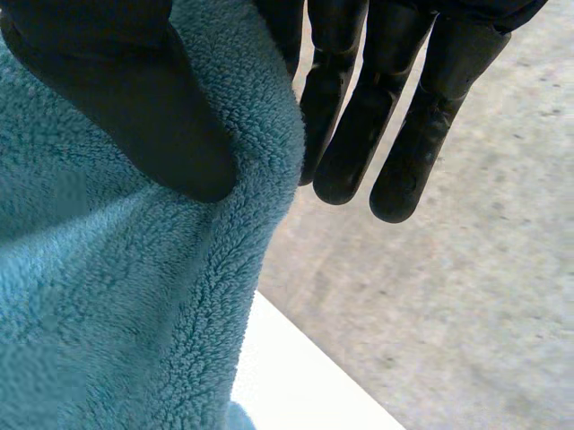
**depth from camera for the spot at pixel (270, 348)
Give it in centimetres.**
around 61.4cm

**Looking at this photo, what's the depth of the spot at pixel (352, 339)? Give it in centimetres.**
around 67.1cm

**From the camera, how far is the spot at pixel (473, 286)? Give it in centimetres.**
around 58.5cm

